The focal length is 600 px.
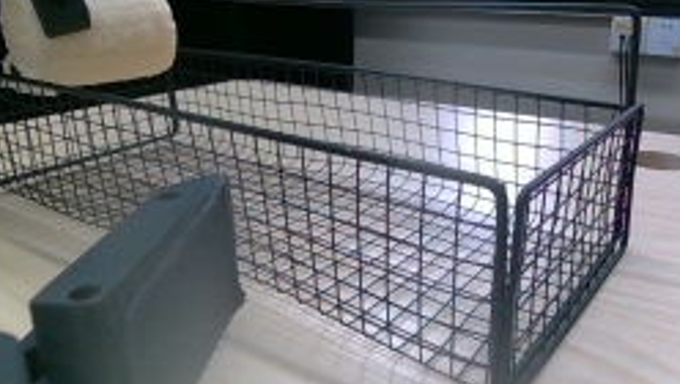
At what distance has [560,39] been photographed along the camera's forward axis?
1.166 m

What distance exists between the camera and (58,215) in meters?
0.396

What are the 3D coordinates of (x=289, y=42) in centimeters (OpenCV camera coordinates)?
(-13.9, -42.6, 171.0)

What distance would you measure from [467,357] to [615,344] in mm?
66

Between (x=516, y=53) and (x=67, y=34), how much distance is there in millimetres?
1069

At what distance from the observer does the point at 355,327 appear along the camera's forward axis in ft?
0.870

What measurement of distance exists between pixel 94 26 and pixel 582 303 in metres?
0.296

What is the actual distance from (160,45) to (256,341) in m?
0.201

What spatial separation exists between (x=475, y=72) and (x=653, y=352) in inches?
45.02

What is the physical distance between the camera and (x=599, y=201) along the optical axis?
304 millimetres

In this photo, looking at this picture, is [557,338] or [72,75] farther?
[72,75]

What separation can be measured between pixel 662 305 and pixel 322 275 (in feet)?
0.549

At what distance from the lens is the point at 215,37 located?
5.505 ft

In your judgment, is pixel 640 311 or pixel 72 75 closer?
pixel 640 311

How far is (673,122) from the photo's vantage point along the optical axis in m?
1.044

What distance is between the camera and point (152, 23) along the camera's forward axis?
36.2 centimetres

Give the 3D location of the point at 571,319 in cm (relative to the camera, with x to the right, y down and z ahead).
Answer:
(10.5, 5.8, 26.1)

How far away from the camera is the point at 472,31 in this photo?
129.5 cm

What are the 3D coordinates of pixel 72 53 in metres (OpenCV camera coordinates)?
(-0.143, -0.076, 0.341)

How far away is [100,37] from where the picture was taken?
344 mm
